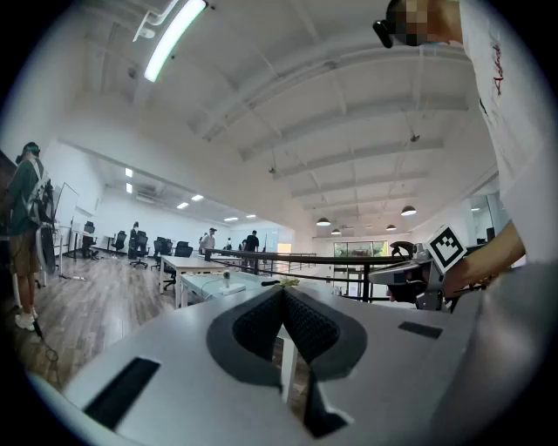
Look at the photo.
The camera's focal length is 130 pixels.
The depth of the spot at (247, 184) is 12.1 feet.
The photo places the spot at (236, 108) at a depth of 6.1 feet.
Measured from the camera, the spot at (376, 212) is 19.1 feet away.
The spot at (361, 220) has a depth from the camera of 21.1 feet.
